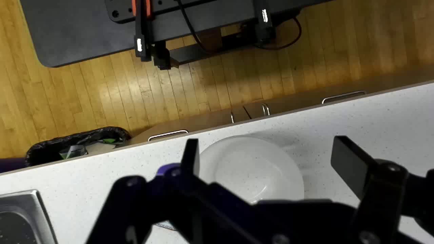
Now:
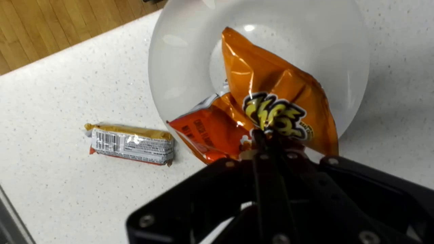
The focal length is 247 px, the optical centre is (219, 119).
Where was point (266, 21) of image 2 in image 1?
[253, 150]
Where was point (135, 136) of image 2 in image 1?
hidden
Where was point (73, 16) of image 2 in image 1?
[94, 68]
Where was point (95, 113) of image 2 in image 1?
hidden
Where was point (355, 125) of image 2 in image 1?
hidden
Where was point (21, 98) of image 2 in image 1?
[87, 175]
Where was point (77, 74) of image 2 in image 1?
[129, 165]
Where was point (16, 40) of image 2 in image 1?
[39, 81]
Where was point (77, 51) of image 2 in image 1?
[132, 151]
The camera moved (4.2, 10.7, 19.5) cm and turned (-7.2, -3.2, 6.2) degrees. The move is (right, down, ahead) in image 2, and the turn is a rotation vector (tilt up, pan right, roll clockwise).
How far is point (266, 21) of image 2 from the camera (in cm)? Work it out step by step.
In image 1: (253, 150)
Lens distortion: small
Corrected for the turn = (253, 150) rotated by (7.2, 3.2, -6.2) degrees = (268, 114)
Disparity in y = 114 - 21 = 93 px
Pixels from centre = 114 - 119 = -5 px
Depth = (focal length * move down - pixels from centre * move ahead) / disparity = (247 * 10.7 - (-5) * 19.5) / 93 = (2642.9 - (-97.5)) / 93 = 2740.4 / 93 = 29.5 cm
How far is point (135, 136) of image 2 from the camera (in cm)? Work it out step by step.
In image 1: hidden, so can't triangulate
Depth: about 32.1 cm
